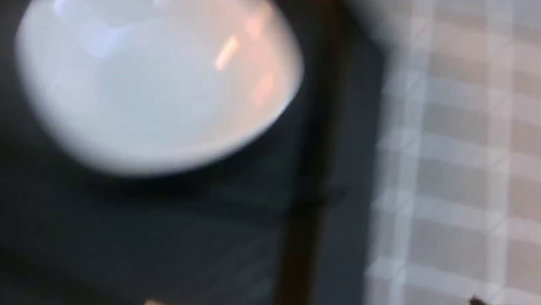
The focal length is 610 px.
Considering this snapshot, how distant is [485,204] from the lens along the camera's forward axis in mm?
323

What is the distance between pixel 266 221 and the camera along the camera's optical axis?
30.0 centimetres

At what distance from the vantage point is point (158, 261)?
0.927ft

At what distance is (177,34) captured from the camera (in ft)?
1.135

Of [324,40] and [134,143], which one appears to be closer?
[134,143]

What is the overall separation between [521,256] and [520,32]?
0.490 ft

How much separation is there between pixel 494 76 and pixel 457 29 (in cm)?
3.9

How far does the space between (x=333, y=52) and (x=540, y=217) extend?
14.0cm

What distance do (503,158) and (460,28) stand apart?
0.299 feet

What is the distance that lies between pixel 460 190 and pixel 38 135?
8.61 inches

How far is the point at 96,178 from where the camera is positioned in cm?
29.9

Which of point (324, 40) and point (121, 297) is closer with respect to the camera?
point (121, 297)

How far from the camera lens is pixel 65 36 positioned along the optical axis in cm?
31.5

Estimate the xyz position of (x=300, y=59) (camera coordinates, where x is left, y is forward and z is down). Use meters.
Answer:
(-0.017, 0.353, -0.053)

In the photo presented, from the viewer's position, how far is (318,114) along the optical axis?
325 mm

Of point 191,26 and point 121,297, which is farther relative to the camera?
point 191,26

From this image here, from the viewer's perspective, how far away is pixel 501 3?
39.9cm

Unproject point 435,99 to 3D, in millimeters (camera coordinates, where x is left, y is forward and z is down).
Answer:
(-94, 354, -30)

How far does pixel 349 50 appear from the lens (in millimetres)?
326

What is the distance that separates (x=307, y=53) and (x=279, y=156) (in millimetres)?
71

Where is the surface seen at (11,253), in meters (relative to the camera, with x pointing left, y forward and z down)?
(0.118, 0.276, 0.046)
